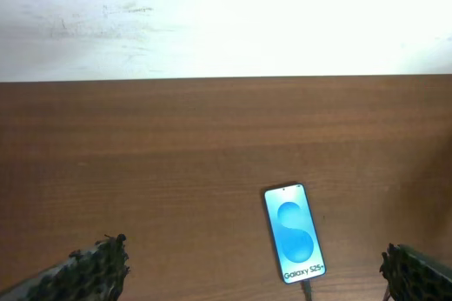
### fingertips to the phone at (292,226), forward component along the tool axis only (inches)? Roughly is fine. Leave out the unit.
12

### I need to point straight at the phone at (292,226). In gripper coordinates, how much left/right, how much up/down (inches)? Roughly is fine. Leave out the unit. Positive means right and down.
[2, 10]

